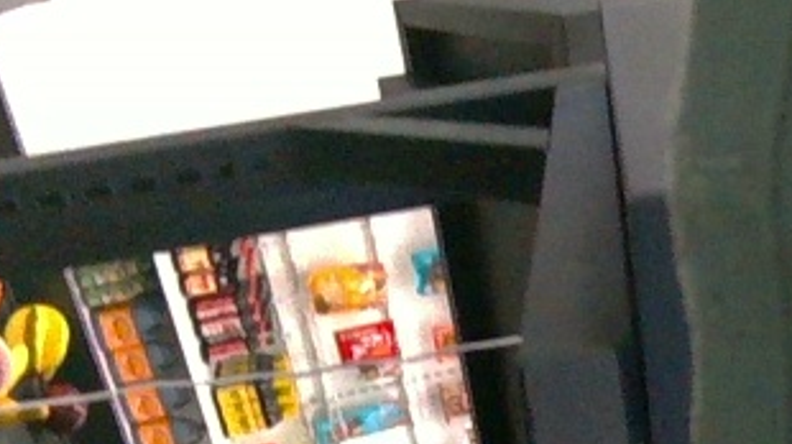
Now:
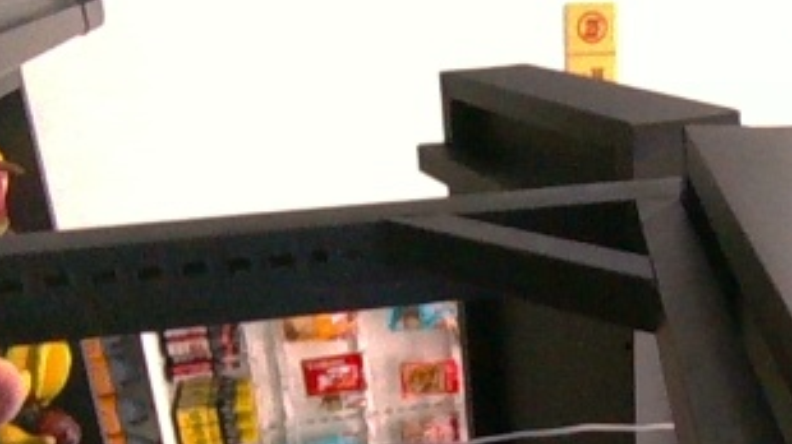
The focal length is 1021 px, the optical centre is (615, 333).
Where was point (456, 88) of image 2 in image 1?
[410, 13]
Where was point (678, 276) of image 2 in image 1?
[572, 141]
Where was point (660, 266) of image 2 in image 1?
[556, 137]
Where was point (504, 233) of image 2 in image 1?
[408, 124]
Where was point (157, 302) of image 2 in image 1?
[60, 230]
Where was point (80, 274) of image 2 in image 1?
out of view
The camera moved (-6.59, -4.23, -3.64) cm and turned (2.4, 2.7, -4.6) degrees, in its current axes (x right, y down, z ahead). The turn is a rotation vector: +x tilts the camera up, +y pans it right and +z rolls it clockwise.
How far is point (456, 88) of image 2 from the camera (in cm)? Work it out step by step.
In image 1: (410, 13)
Lens distortion: small
Without the rotation = (410, 13) rotated by (-2.4, -2.7, 4.6) degrees = (387, 39)
Disparity in x = 387 - 456 = -69 px
Pixels from centre = 387 - 615 = -228 px
Depth = (focal length * move right - pixels from centre * move ahead) / disparity = (1021 * (-6.59) - (-228) * (-3.64)) / (-69) = (-6728.39 - 829.92) / (-69) = -7558.31 / (-69) = 109.5 cm
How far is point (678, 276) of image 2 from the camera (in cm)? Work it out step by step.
In image 1: (572, 141)
Lens distortion: small
Without the rotation = (572, 141) rotated by (-2.4, -2.7, 4.6) degrees = (538, 180)
Disparity in x = 538 - 678 = -140 px
Pixels from centre = 538 - 615 = -77 px
Depth = (focal length * move right - pixels from centre * move ahead) / disparity = (1021 * (-6.59) - (-77) * (-3.64)) / (-140) = (-6728.39 - 280.28) / (-140) = -7008.67 / (-140) = 50.1 cm
